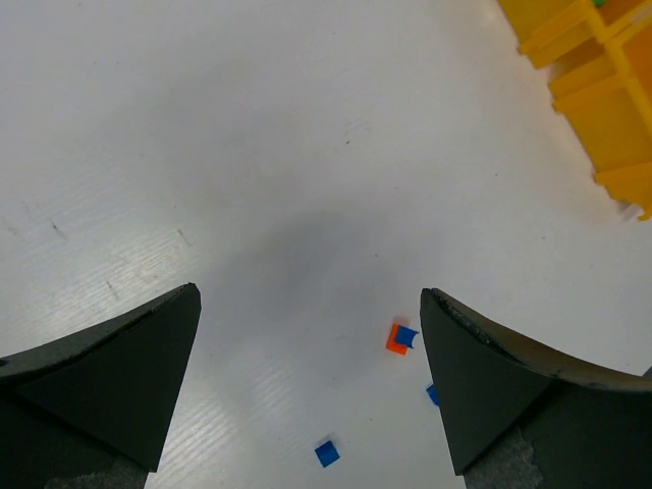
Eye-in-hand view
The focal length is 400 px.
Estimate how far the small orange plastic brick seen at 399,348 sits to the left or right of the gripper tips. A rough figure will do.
Right by 7 cm
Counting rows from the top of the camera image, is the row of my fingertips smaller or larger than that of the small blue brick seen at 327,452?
Smaller
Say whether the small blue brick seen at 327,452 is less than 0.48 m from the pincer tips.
Yes
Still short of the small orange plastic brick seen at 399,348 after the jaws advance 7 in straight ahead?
No
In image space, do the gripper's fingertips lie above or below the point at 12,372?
Above
